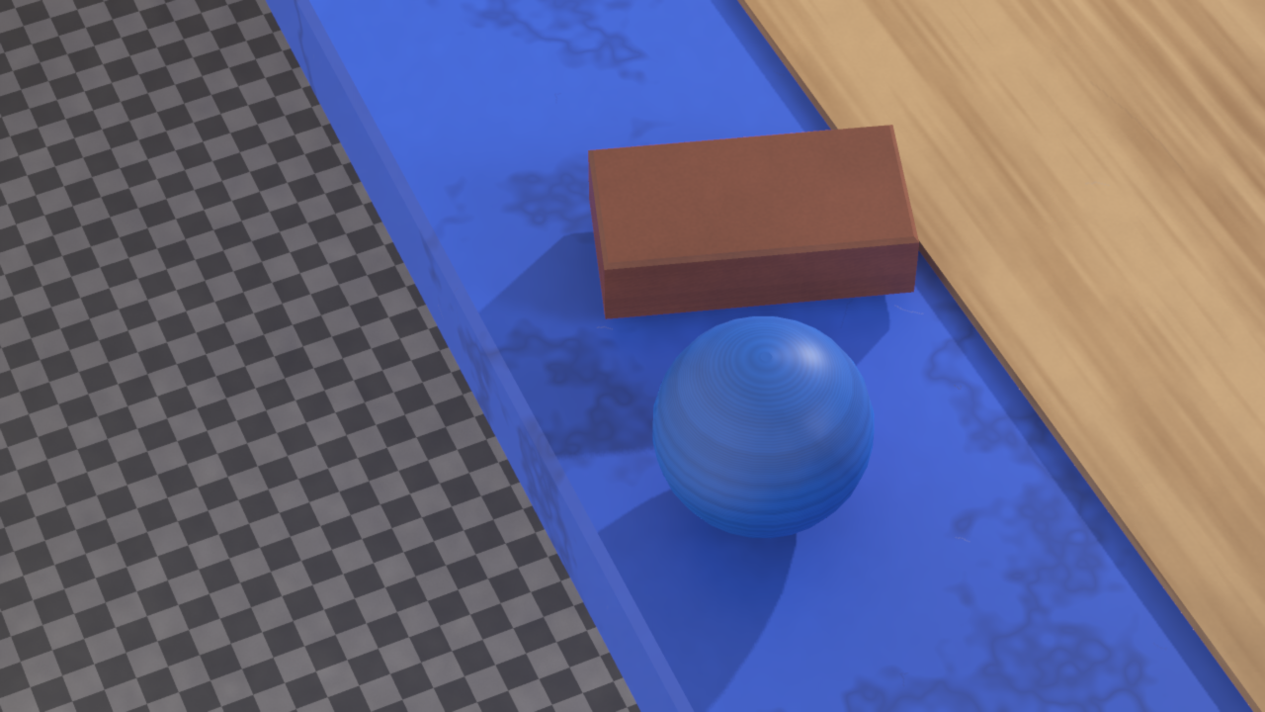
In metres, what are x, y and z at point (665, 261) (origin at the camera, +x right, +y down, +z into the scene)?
(0.006, -0.018, 0.573)

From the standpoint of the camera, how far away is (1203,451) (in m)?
0.56

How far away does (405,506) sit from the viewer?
1.47 metres

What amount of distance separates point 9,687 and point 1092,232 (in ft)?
2.99

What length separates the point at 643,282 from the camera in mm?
576

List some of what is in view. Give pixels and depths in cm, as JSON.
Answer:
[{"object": "ball", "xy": [763, 426], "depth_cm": 52.7}]

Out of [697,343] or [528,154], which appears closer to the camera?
[697,343]

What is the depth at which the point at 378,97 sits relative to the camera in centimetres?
62.6

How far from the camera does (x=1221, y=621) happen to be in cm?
54.0

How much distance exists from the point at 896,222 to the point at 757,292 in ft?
0.10

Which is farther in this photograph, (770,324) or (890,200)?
(890,200)

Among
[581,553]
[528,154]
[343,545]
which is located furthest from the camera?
[343,545]

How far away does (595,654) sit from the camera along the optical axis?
1.42 metres

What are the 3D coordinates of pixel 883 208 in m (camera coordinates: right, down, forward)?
(0.048, -0.028, 0.580)

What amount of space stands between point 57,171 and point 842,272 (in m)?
1.09

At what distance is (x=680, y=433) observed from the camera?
21.00 inches

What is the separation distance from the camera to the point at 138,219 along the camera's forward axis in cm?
159.0

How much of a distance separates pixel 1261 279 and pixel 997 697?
0.11m
